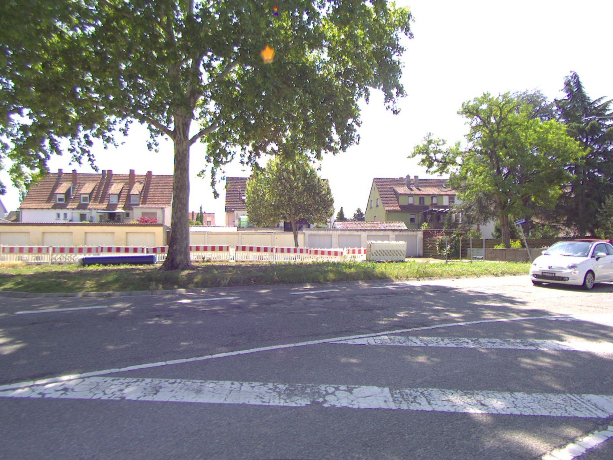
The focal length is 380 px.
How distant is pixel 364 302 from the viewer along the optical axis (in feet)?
27.5

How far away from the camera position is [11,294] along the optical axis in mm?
9020

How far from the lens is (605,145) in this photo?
4071cm

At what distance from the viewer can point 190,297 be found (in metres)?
8.50

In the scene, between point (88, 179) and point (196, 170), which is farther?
point (88, 179)

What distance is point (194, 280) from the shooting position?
10554 mm

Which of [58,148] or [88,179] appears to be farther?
[88,179]

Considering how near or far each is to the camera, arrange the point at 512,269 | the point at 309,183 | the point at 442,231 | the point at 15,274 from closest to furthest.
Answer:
the point at 15,274
the point at 512,269
the point at 309,183
the point at 442,231

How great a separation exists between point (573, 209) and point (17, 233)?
56709 mm

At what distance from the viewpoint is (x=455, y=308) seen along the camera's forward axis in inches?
315

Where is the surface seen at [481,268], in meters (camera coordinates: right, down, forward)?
(7.17, 1.53, 15.80)

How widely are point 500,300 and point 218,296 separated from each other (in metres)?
6.60

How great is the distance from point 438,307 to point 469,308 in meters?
0.66

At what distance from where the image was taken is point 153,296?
28.1ft

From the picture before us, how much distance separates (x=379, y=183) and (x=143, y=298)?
56.2m

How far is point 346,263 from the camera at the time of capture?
1556cm

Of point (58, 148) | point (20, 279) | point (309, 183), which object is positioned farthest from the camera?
point (309, 183)

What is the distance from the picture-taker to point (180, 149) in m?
14.0

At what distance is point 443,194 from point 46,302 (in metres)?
60.1

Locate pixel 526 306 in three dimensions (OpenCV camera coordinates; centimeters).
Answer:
(480, 160, 848)

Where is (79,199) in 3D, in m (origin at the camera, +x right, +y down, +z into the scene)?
(-31.86, -4.05, 51.42)

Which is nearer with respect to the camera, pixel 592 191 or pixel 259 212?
pixel 259 212

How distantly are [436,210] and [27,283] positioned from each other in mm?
54816
